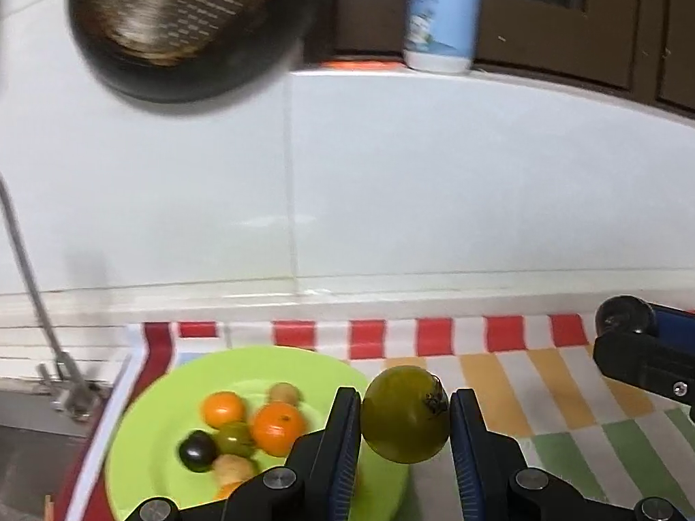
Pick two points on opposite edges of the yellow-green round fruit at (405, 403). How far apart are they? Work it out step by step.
Real size ≈ 3.0 cm
Edges: (405, 366), (405, 463)
Size in pixels = 463 - 366 = 97 px
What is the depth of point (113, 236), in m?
0.32
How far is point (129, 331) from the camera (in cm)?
34.5
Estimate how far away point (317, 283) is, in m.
0.38
